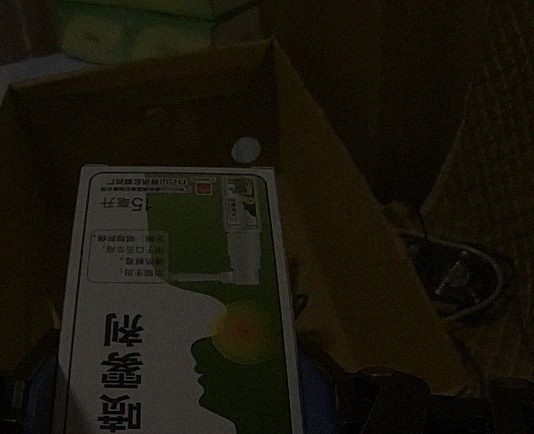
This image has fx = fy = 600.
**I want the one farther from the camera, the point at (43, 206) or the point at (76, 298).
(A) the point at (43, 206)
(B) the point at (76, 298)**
(A)

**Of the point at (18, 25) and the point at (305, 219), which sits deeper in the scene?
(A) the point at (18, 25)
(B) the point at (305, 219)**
(A)

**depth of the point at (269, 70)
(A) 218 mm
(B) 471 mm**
(B)

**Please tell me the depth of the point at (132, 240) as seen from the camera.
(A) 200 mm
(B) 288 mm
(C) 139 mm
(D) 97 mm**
(C)

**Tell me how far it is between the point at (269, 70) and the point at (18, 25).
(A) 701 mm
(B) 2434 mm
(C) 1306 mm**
(C)

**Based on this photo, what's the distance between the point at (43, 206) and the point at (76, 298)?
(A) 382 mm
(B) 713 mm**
(A)

